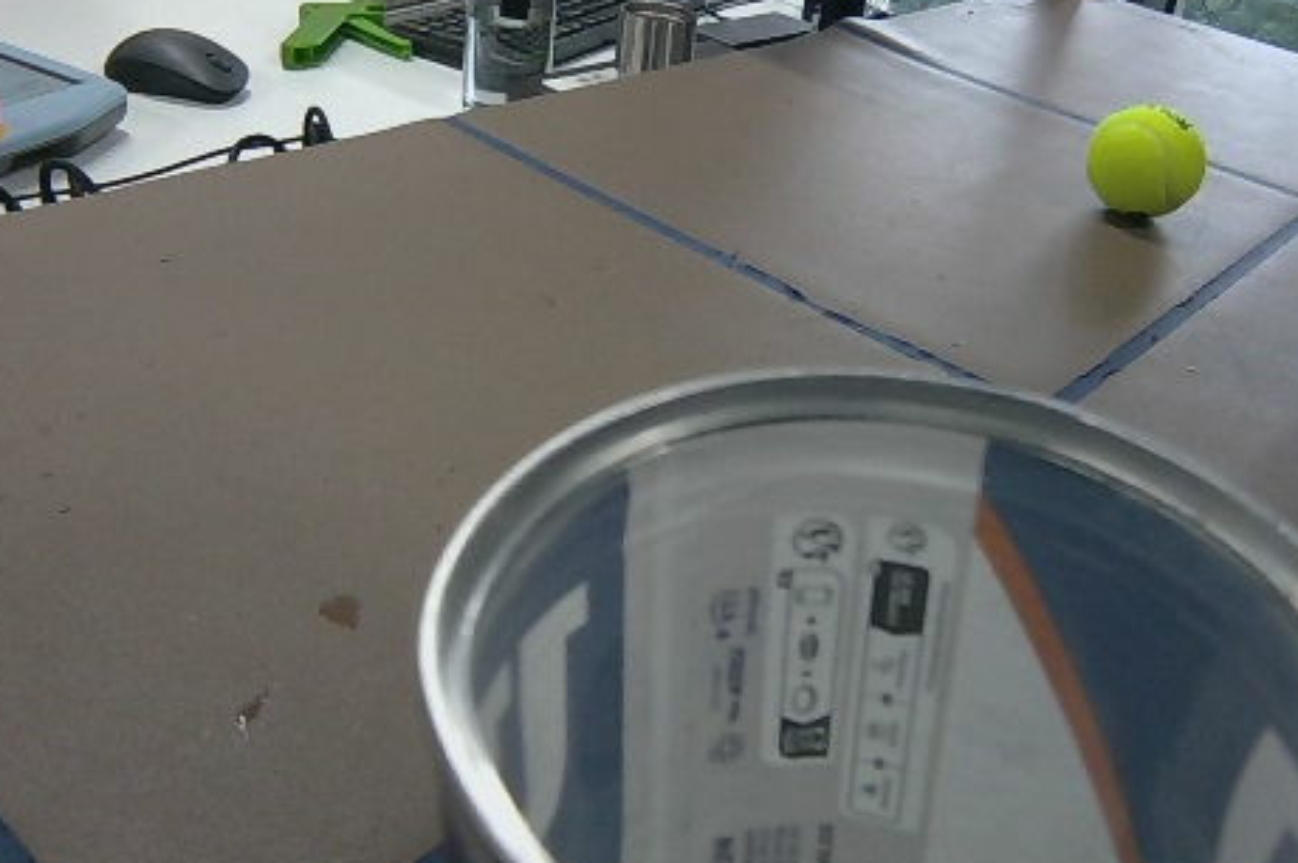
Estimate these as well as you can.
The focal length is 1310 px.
Prompt: Planning a pinch grasp: is the yellow felt Wilson-marked tennis ball narrower than the 100 millimetres finger gap?
Response: yes

Prompt: what is distance of the yellow felt Wilson-marked tennis ball to the camera
Response: approximately 747 millimetres

